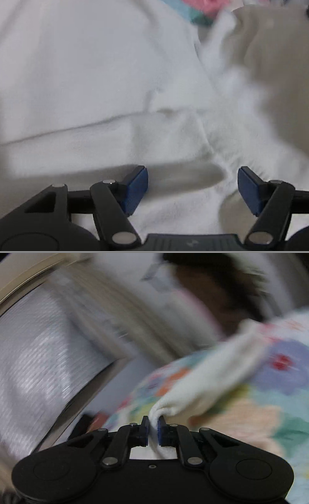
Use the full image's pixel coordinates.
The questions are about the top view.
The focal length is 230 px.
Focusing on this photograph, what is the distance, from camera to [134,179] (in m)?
0.123

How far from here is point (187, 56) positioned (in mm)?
237

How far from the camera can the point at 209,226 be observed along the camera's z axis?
16.4cm

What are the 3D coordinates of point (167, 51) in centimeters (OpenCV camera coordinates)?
(1.2, -7.6, 23.1)

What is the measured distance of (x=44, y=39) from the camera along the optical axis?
0.188 meters

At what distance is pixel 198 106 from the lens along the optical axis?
21.0cm

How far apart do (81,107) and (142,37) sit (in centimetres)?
10.5

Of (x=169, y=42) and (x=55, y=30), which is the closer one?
(x=55, y=30)

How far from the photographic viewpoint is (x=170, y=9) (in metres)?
0.294

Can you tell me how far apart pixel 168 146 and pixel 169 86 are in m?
0.058

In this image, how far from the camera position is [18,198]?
0.414 ft

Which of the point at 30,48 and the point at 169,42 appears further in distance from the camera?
the point at 169,42

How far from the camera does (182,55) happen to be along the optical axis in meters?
0.236

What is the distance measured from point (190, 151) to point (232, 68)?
0.124 meters

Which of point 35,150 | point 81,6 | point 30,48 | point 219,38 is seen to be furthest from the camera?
point 219,38

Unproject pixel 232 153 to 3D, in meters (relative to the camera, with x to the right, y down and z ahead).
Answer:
(0.067, 0.024, 0.193)

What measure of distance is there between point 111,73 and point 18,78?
81mm

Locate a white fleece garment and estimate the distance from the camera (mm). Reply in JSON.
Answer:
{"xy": [70, 55], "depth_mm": 190}
